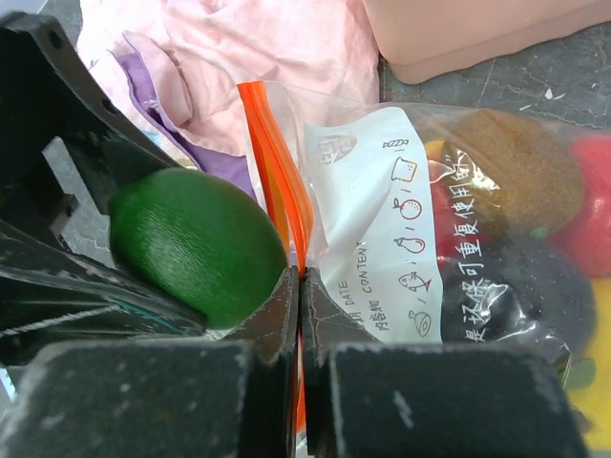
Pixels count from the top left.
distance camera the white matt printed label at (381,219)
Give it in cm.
15.7
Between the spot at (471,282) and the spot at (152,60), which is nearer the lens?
spot at (471,282)
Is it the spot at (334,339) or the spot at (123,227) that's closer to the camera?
spot at (334,339)
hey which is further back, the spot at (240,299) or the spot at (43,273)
spot at (240,299)
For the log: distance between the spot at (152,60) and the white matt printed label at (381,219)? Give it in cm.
29.9
